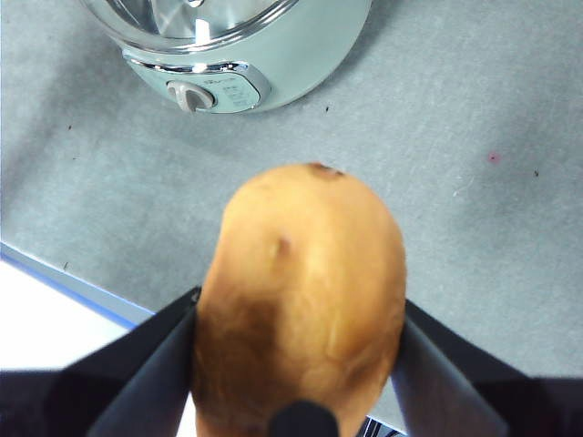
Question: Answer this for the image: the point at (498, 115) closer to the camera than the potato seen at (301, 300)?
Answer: no

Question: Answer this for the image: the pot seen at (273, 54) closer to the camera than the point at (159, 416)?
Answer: no

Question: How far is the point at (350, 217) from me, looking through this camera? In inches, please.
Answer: 4

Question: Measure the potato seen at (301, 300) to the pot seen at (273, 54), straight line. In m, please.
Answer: 0.28

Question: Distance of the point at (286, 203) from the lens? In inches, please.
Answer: 4

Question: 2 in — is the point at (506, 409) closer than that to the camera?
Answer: no

